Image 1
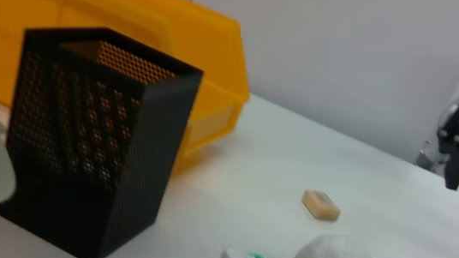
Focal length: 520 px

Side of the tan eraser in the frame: right.
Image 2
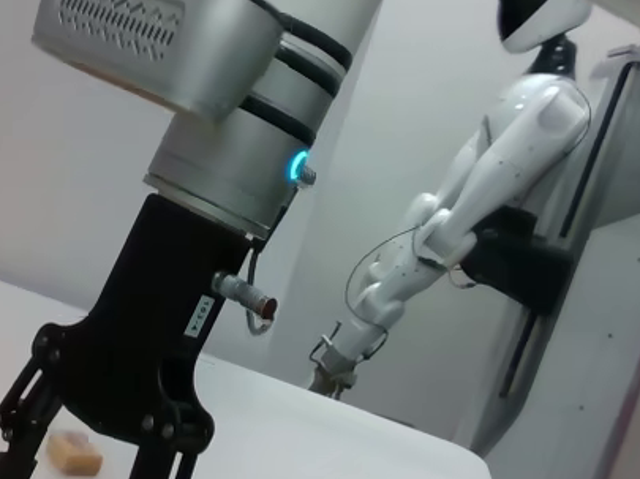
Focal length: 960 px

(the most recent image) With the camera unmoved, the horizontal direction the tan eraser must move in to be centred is right.
